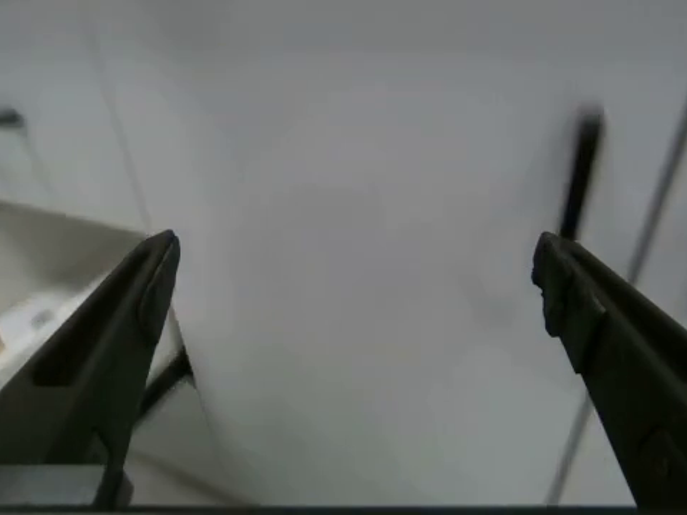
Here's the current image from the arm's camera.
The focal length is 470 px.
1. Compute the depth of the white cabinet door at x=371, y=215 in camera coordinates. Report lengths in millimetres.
333
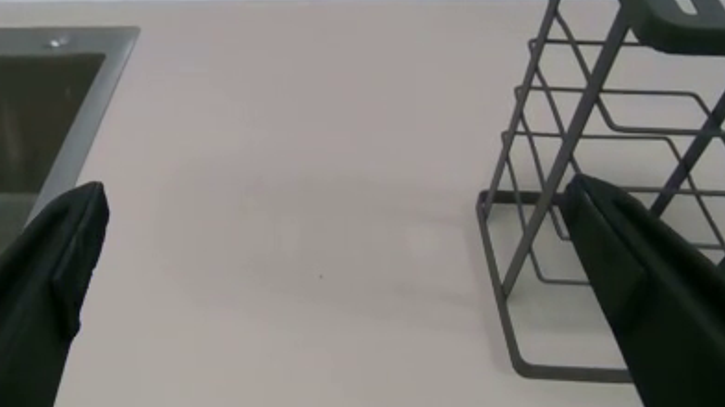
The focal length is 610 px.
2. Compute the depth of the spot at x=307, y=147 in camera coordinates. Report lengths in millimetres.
492
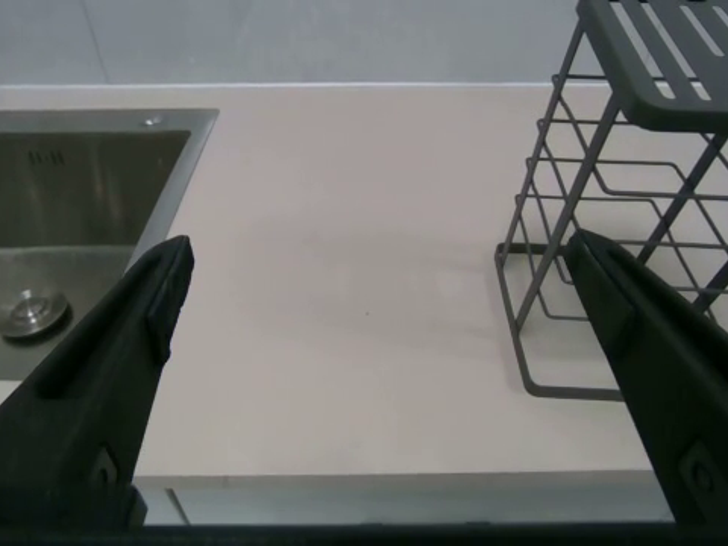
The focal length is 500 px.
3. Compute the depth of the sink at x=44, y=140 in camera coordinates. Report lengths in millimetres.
591
